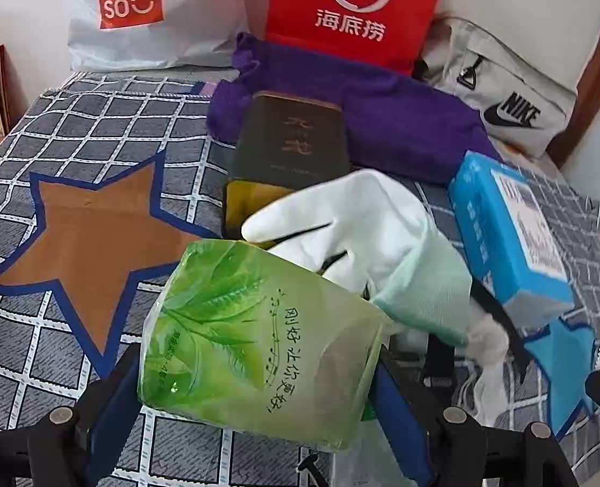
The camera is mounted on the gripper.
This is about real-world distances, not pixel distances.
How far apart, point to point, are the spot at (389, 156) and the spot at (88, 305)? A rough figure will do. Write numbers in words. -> twenty-eight centimetres
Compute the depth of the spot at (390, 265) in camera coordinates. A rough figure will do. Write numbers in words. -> eighteen centimetres
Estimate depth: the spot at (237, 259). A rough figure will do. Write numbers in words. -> ten centimetres
